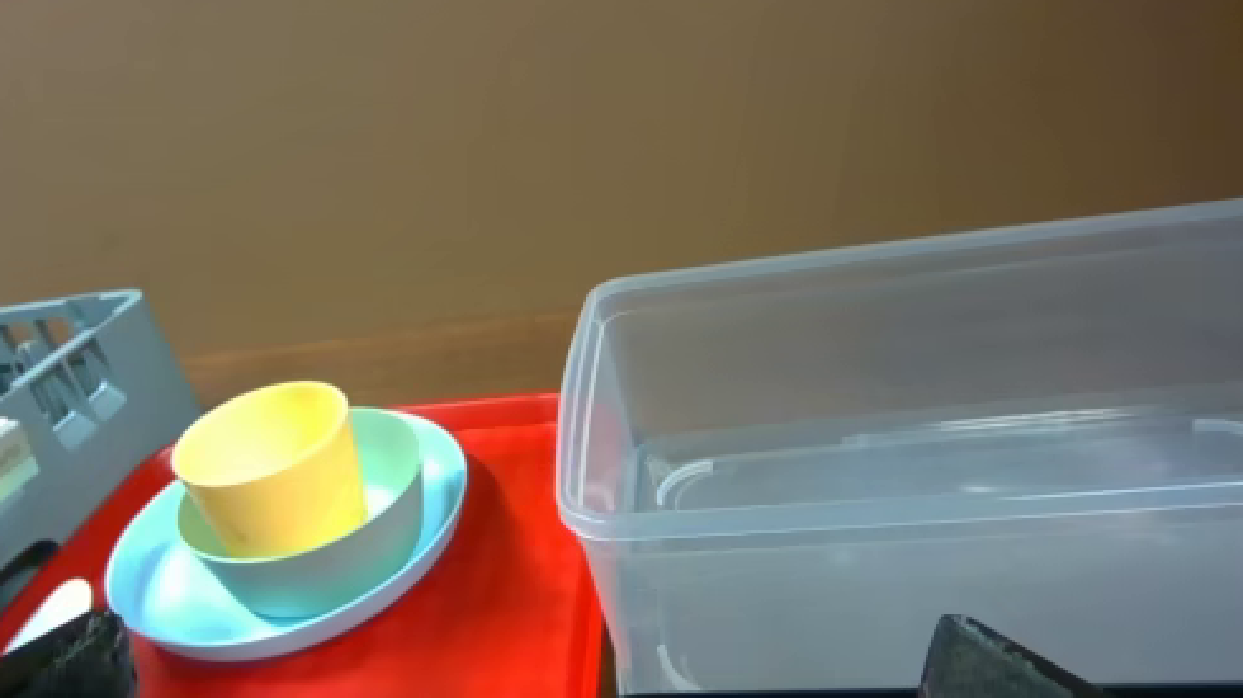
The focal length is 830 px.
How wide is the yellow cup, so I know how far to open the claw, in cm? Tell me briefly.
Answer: Approximately 6.6 centimeters.
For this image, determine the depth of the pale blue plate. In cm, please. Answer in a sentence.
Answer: That's 39.1 centimeters.
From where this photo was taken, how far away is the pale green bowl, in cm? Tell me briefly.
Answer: Estimated at 34.7 centimeters.
